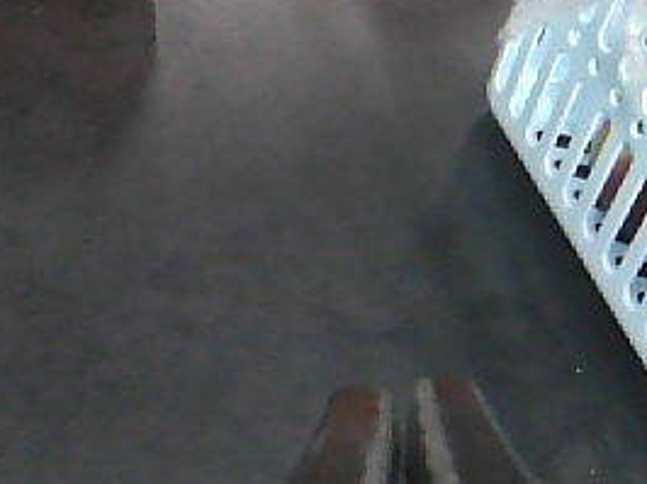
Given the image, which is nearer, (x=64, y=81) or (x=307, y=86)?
(x=64, y=81)

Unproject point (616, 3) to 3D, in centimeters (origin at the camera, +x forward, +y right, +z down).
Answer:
(39.7, 9.9, -8.1)

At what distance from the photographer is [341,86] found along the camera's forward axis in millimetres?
507

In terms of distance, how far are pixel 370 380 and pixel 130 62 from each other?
0.556ft

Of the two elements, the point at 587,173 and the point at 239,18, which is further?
the point at 239,18

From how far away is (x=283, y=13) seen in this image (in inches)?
20.98

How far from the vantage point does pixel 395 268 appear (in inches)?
17.35

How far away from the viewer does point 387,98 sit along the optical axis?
0.51 metres

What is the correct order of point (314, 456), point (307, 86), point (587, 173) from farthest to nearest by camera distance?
point (307, 86) > point (587, 173) > point (314, 456)

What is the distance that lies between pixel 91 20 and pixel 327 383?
19.2 centimetres

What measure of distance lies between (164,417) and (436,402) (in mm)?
269

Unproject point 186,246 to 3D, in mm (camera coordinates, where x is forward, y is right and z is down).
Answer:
(423, -47, 1)

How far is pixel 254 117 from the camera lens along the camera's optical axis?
1.570 ft

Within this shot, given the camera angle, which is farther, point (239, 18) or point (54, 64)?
point (239, 18)

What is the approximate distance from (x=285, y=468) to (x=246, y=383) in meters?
0.03

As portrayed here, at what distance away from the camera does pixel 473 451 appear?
100 millimetres

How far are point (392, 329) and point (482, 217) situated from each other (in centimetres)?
7.5

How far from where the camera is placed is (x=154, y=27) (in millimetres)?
500

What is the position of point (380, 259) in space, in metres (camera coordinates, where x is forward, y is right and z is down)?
(0.442, 0.021, 0.006)

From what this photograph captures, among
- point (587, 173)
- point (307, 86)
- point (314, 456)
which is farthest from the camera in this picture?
point (307, 86)

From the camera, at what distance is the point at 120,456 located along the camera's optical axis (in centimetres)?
36.0

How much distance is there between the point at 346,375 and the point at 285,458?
4.0 centimetres

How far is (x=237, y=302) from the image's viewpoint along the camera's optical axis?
41.1cm
